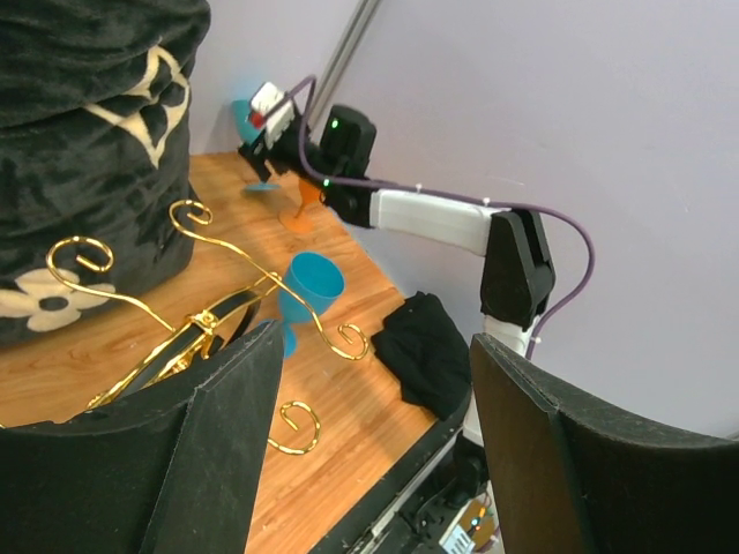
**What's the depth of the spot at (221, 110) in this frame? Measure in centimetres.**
~87.1 cm.

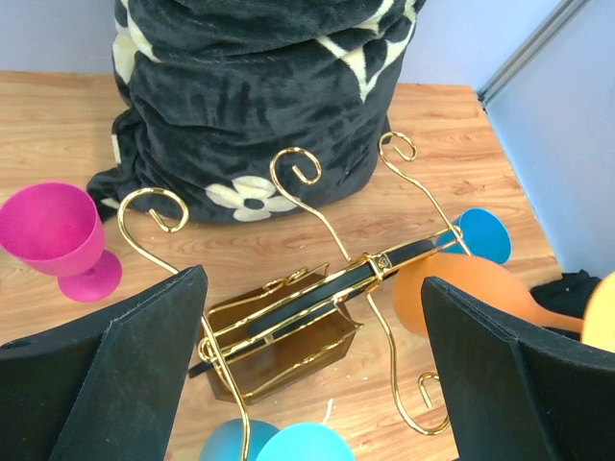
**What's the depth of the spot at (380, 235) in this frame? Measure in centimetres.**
~64.9 cm.

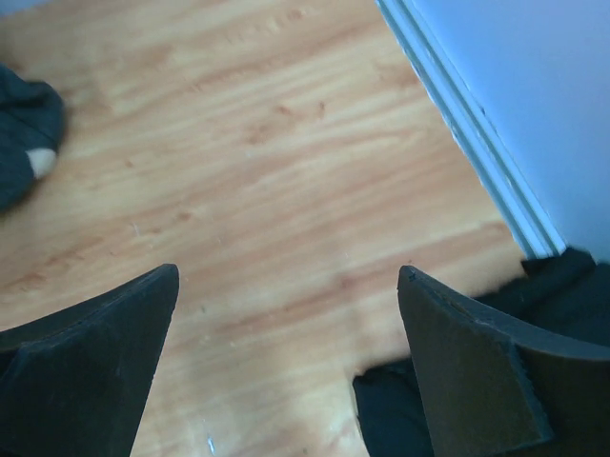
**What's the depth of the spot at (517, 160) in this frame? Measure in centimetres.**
~35.9 cm.

